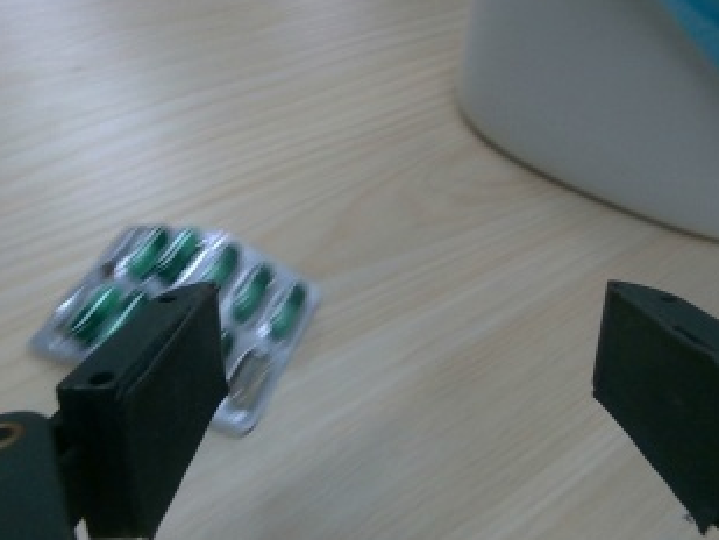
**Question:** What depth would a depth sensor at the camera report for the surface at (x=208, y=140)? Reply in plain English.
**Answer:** The surface at (x=208, y=140) sits 9.0 in from the camera.

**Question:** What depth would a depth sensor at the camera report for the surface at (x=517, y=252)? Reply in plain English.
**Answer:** The surface at (x=517, y=252) sits 7.9 in from the camera.

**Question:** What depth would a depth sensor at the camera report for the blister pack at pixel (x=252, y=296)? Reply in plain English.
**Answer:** The blister pack at pixel (x=252, y=296) sits 6.5 in from the camera.

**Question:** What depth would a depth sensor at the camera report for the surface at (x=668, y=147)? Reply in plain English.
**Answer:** The surface at (x=668, y=147) sits 7.7 in from the camera.

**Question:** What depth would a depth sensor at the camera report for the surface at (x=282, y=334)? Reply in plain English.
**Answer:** The surface at (x=282, y=334) sits 6.5 in from the camera.

